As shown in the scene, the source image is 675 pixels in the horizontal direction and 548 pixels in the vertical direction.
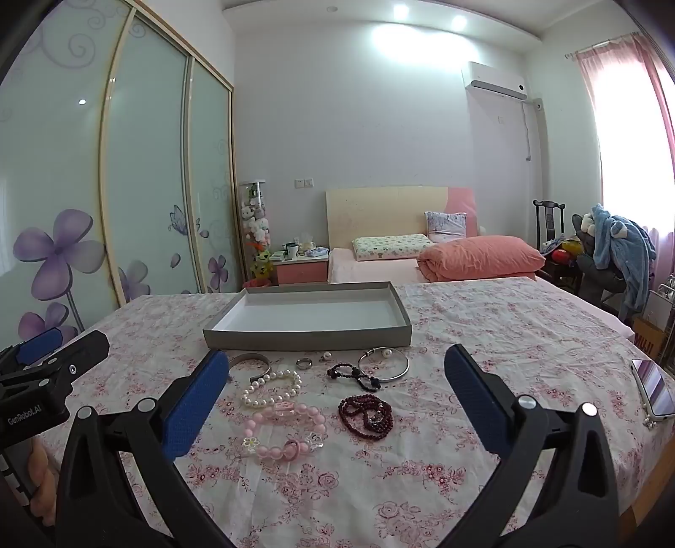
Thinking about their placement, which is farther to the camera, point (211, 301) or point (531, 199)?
point (531, 199)

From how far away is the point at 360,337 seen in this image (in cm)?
36.0

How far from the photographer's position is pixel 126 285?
937 millimetres

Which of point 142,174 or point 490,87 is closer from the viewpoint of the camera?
point 142,174

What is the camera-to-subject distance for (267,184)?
7.663 ft

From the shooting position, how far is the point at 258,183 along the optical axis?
2167 mm

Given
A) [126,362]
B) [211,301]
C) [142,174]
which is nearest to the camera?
[126,362]

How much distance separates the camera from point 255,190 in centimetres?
217.4

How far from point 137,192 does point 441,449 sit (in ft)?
4.977

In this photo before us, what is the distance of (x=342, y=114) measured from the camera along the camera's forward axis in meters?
2.158

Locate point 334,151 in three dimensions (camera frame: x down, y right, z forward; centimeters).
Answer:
(-114.8, -2.5, 226.0)

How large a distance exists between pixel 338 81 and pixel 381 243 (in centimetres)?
167.3

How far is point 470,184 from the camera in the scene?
2.332 meters

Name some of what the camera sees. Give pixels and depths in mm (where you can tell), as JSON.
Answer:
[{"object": "silver bangle", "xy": [383, 363]}, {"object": "phone", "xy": [653, 392]}, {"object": "nightstand", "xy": [302, 266], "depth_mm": 2177}, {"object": "empty grey tray", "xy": [308, 337], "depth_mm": 363}, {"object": "ring", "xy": [305, 363]}, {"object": "dark red bead string", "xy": [366, 415]}]

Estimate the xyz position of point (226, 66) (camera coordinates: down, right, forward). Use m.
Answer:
(-2.044, -1.086, 1.777)

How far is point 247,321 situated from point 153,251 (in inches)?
43.83

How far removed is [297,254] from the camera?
2252 mm

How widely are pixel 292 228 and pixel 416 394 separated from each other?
2318mm
